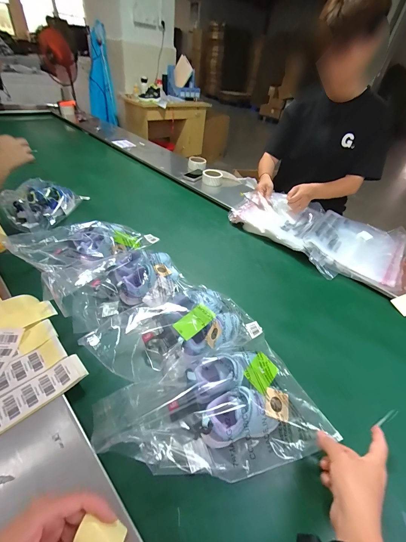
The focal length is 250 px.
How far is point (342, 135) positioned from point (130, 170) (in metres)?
0.956

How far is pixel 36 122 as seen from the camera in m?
1.718

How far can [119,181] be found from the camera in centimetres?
122.0

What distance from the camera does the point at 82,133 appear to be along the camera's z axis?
1.685 m

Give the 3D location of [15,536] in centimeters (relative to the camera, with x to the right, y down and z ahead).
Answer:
(-18.0, 25.4, 23.7)

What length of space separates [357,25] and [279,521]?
1.216 metres

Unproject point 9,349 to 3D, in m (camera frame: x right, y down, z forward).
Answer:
(-0.350, 0.142, 0.447)

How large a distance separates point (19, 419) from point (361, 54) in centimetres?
130.2

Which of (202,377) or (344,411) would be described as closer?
(202,377)

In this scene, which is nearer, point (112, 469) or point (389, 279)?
point (112, 469)

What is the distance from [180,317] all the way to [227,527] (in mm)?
320

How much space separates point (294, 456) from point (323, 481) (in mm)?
45

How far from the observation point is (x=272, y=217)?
89.5 centimetres

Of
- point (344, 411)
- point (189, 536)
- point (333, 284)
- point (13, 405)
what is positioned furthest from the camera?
point (333, 284)

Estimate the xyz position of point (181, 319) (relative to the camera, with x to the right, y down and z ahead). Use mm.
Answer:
(-43, 98, 501)

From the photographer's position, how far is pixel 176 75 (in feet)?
7.516

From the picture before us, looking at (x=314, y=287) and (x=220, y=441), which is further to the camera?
(x=314, y=287)

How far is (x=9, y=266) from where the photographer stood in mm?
638

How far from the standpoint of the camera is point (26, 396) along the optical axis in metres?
0.395

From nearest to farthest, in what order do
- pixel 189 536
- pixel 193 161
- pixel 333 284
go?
pixel 189 536, pixel 333 284, pixel 193 161

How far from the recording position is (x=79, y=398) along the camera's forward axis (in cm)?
43.1

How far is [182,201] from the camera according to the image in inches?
41.91

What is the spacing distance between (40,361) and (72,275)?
0.192m
